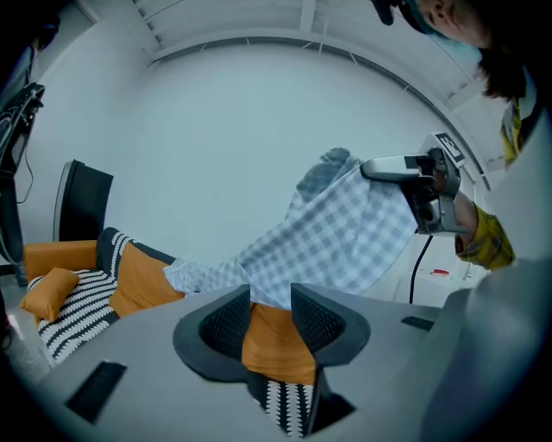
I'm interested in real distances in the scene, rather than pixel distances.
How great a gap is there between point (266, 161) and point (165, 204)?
23.21 inches

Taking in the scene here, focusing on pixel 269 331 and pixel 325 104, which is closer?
pixel 269 331

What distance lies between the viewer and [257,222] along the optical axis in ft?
1.915

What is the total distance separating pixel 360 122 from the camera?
0.611 meters

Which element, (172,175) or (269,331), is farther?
(172,175)

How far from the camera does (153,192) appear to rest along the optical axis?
23.36 inches

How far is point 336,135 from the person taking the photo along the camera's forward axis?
605 mm

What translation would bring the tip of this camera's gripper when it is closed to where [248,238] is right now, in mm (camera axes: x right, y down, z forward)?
(-118, 26, 470)

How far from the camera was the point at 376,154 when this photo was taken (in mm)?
598

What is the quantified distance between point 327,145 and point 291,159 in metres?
0.216

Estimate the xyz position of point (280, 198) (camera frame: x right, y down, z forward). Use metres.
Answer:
(0.035, -0.102, 0.588)

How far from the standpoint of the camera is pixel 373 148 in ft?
1.975

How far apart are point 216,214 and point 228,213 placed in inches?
2.57

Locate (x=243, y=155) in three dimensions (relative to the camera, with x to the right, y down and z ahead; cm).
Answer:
(-14.7, -32.8, 60.2)

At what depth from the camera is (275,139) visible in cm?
60.5

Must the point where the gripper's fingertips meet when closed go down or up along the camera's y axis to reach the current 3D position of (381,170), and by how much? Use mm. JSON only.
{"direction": "up", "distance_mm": 118}

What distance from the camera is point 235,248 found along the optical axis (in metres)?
0.578

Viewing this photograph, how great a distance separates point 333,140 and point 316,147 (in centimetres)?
12.0

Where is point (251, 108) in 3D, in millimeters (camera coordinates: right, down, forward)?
(-127, -665, 618)

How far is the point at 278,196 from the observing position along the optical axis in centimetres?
58.9

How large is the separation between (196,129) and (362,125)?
101.8 cm

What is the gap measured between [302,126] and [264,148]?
0.251 metres

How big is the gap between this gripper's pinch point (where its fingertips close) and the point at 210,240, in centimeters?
56.2

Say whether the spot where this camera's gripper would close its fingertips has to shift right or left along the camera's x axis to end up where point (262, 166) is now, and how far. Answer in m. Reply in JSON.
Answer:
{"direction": "left", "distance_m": 0.058}
